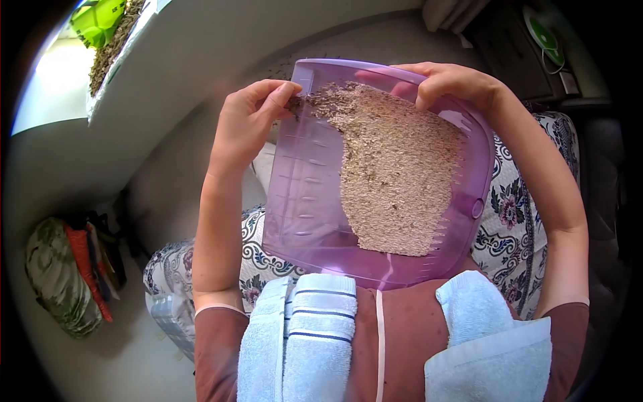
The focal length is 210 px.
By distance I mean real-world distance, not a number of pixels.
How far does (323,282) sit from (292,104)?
0.200m

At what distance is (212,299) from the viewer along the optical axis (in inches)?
9.75

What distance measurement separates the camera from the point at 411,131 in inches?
8.37

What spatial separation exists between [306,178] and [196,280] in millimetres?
215

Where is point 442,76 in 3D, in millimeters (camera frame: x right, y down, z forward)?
(115, -124, 132)

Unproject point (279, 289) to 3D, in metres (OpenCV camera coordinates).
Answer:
(-0.044, 0.092, 0.232)

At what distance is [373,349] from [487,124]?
0.874ft

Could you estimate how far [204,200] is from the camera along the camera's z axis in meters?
0.204

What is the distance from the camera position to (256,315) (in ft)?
0.679

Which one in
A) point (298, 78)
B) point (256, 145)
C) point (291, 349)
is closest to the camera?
point (291, 349)

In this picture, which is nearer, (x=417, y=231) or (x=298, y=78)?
(x=298, y=78)

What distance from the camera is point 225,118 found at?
17.2 cm

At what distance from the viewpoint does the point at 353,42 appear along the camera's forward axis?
70.0 cm

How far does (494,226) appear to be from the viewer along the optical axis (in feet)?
1.275

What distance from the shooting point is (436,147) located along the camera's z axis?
8.26 inches

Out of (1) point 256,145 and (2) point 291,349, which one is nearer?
(2) point 291,349

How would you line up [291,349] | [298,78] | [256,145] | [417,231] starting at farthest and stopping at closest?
[417,231] → [298,78] → [256,145] → [291,349]

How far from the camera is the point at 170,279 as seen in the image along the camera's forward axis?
2.158 feet

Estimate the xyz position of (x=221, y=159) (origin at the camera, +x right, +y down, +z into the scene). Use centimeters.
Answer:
(-9.2, -5.1, 18.1)

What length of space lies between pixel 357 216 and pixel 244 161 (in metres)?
0.157

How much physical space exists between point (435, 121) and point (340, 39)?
85.2 centimetres

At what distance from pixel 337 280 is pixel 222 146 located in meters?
0.171
